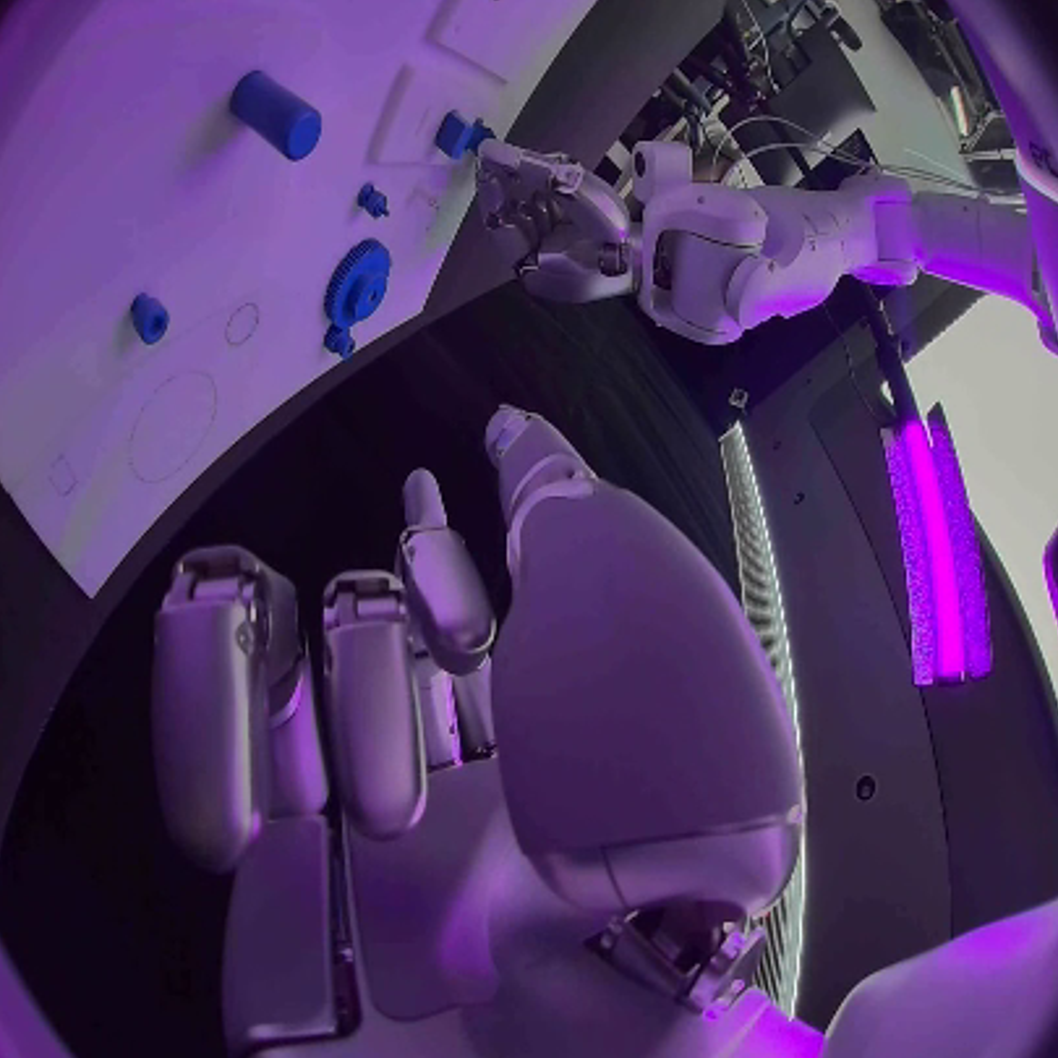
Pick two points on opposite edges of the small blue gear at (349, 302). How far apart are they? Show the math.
Physical span: about 7.8 cm
Edge pixels: (327, 347), (379, 244)
Span in pixels = sqrt((379 - 327)^2 + (347 - 244)^2) = 115 px
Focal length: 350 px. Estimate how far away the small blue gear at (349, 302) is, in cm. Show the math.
Distance = focal length * physical span / span in pixels = 350 * 7.8 / 115 = 23.7 cm
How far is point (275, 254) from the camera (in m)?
0.14
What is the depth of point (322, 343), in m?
0.25
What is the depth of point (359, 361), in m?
0.35
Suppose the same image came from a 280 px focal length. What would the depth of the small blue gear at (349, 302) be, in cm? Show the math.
Distance = focal length * physical span / span in pixels = 280 * 7.8 / 115 = 19.0 cm
